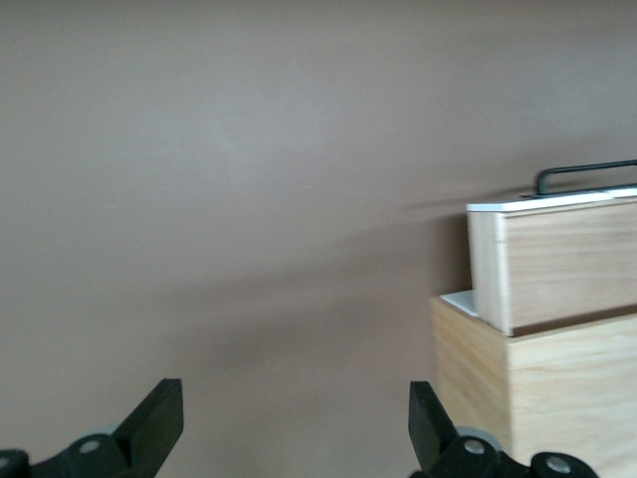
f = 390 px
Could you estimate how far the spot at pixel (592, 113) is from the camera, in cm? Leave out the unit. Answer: 63.6
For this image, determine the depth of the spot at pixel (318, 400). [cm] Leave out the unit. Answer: 61.8
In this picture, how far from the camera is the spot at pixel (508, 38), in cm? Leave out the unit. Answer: 59.6
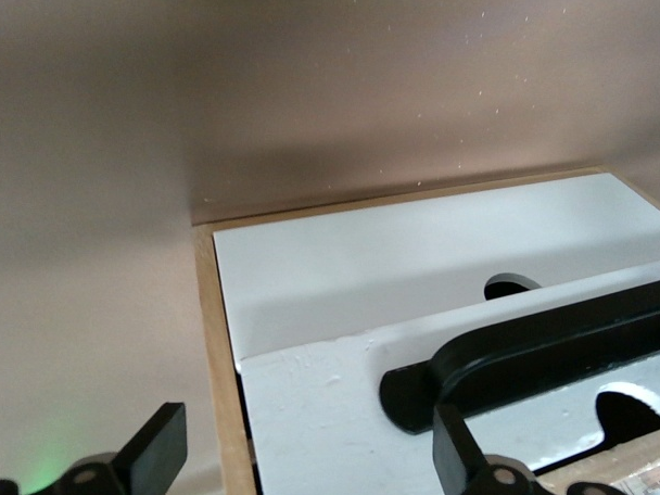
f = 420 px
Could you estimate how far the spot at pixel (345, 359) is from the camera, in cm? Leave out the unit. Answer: 20.4
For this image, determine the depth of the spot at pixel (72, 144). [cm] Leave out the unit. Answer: 21.8
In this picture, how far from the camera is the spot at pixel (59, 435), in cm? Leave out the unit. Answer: 38.8
